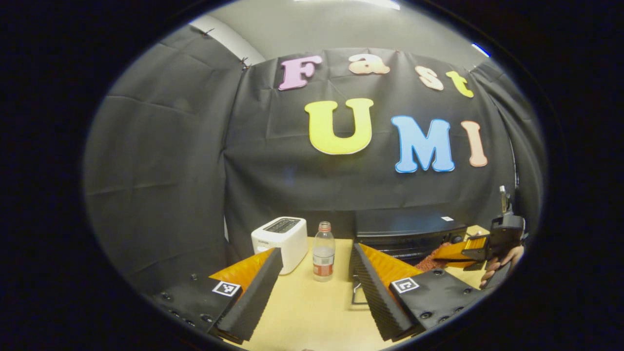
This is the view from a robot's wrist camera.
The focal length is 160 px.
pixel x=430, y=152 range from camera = 61.4 cm
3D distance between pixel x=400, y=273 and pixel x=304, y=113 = 84.5 cm
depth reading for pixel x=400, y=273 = 7.6 cm
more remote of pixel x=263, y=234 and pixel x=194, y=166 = Pixel x=194, y=166
